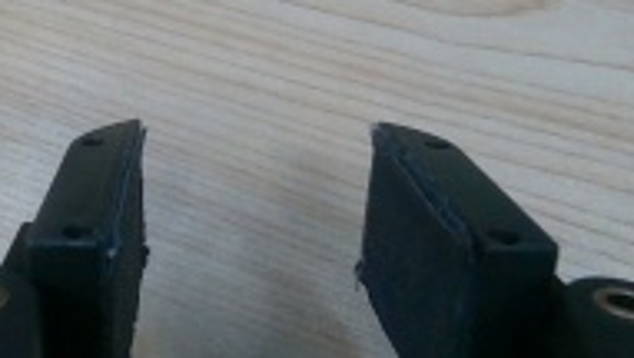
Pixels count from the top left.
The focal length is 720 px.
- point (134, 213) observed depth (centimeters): 8.8
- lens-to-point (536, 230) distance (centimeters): 7.8
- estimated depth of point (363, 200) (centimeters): 13.4
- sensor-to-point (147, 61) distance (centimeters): 14.2
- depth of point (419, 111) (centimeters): 14.6
